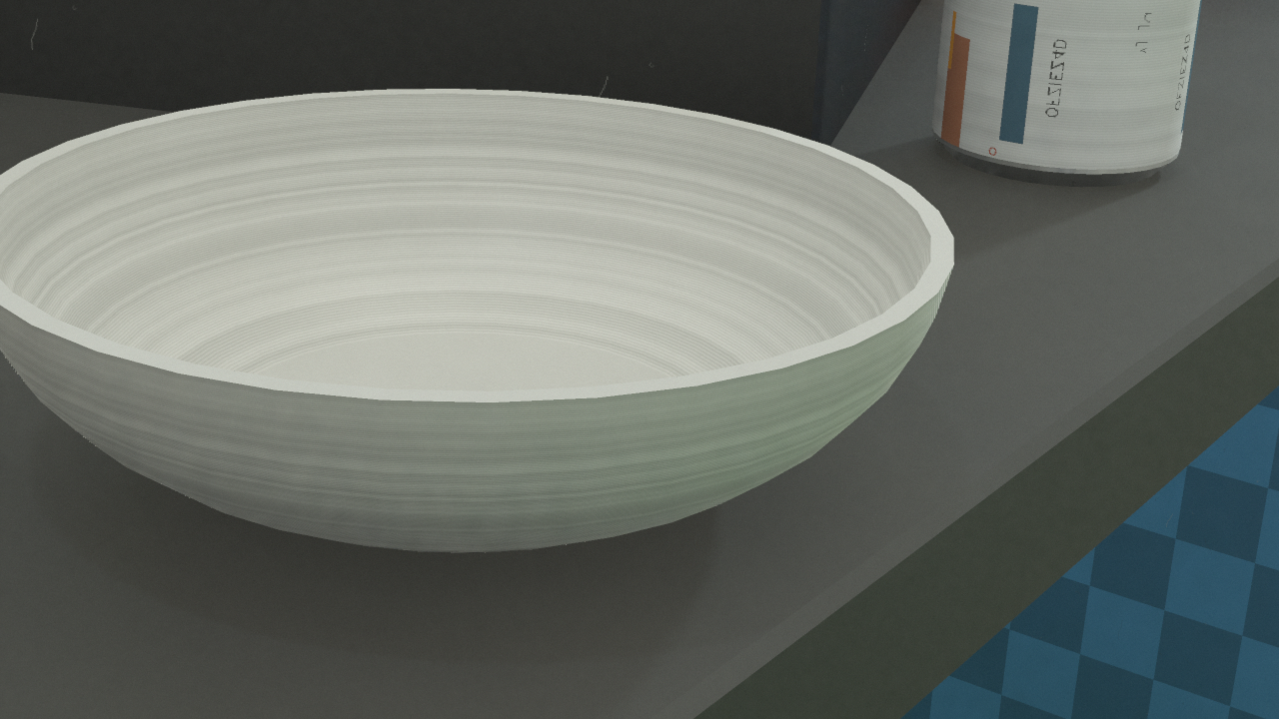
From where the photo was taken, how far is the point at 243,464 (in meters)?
0.218

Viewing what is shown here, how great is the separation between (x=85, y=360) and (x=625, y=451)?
6.0cm

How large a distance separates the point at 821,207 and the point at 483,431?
0.347 ft

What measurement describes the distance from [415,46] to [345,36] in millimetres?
16

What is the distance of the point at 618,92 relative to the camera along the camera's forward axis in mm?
414

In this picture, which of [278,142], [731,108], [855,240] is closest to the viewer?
[855,240]

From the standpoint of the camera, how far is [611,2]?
1.335ft

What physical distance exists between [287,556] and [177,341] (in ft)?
0.176

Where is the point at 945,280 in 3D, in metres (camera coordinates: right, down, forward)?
(0.038, -0.010, 0.250)

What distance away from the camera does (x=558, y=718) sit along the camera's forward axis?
8.56 inches

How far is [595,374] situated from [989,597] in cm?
6.7

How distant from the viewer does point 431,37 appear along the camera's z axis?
419 millimetres

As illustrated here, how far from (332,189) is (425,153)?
1.6 centimetres

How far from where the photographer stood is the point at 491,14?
41.4 cm

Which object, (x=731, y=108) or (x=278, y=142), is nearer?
(x=278, y=142)

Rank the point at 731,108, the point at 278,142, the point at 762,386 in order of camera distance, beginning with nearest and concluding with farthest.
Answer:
the point at 762,386 < the point at 278,142 < the point at 731,108

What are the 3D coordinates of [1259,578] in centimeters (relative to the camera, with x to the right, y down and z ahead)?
(35.2, 12.5, 113.2)

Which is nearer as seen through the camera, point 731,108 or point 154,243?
point 154,243

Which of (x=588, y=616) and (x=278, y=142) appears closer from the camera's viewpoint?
(x=588, y=616)

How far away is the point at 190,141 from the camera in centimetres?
30.7

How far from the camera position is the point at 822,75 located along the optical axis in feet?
1.350

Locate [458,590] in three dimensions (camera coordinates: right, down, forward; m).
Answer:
(-0.022, 0.028, 0.243)

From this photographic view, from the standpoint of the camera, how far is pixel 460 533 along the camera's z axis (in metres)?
0.225
